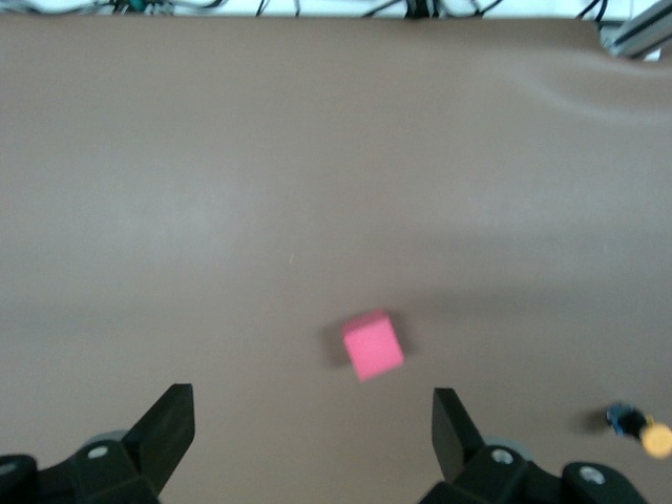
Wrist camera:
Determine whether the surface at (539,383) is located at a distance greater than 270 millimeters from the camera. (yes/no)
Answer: Yes
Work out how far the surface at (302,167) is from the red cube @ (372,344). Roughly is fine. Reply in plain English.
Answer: I get 247 millimeters.
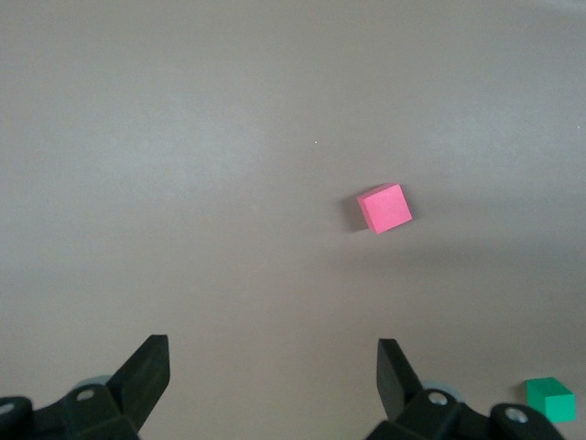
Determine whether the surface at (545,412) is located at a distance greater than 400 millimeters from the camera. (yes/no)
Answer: Yes
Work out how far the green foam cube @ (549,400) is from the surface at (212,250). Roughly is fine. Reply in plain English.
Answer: I get 628 millimeters.
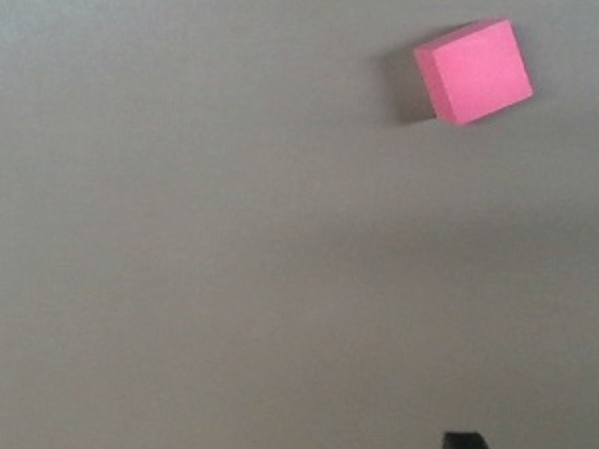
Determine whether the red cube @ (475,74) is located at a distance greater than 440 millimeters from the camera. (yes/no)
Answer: Yes
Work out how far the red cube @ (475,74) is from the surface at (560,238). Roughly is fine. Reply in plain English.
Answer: I get 180 millimeters.
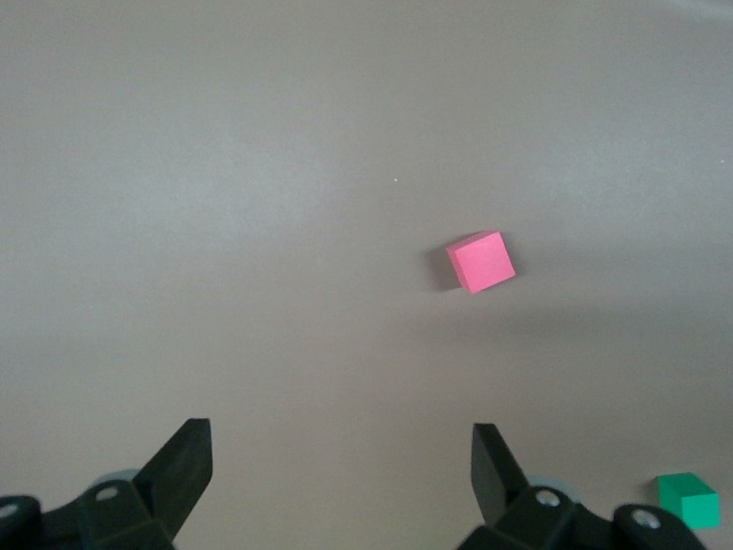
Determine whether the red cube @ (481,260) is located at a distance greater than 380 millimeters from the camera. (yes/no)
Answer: Yes
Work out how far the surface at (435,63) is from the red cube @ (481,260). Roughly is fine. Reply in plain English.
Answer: I get 263 millimeters.
